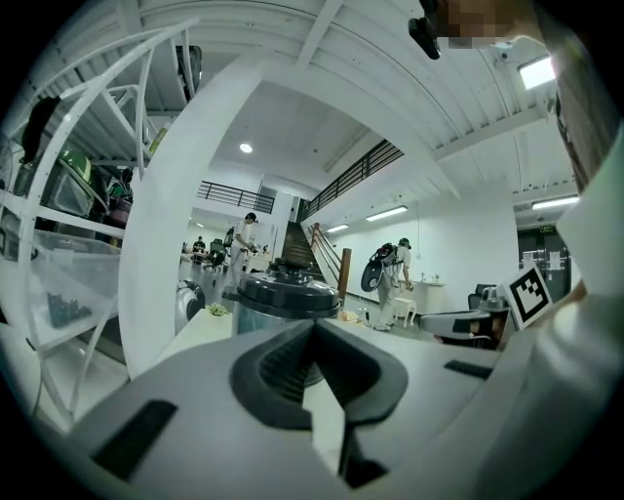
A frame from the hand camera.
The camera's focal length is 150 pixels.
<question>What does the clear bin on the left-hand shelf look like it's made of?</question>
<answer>Clear plastic</answer>
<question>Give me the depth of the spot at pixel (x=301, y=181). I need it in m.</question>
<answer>6.66 m.</answer>
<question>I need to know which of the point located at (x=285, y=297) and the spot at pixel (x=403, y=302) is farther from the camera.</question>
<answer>The spot at pixel (x=403, y=302).</answer>
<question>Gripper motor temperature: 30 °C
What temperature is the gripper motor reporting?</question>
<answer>30 °C</answer>
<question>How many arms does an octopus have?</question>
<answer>An octopus has eight arms.</answer>
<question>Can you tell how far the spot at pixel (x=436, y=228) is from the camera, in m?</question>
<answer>2.48 m.</answer>
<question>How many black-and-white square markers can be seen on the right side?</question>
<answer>There is one black-and-white square marker.</answer>
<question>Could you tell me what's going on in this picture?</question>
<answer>A dark gripper is in front of a lidded container on a table in a bright, white-walled indoor space, with people wearing backpack-like gear and a staircase in the background.</answer>
